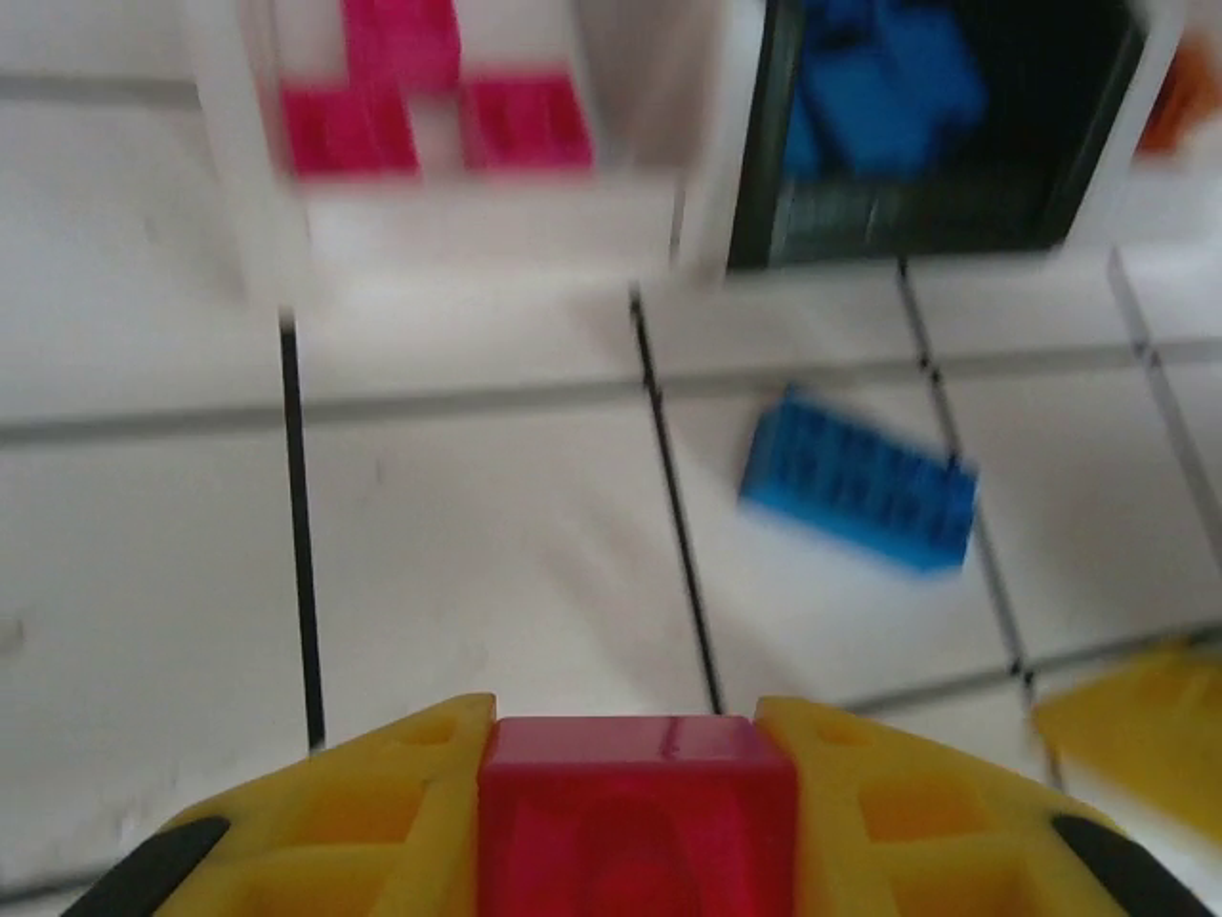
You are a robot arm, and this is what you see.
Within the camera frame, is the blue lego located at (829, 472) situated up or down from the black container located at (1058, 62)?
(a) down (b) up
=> a
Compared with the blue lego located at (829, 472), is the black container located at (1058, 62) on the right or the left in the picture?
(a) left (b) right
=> b
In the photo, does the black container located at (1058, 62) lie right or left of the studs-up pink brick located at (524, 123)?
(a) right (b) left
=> a
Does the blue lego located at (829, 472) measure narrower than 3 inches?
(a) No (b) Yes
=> b
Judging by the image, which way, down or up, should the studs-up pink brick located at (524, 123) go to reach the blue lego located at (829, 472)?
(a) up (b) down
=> b
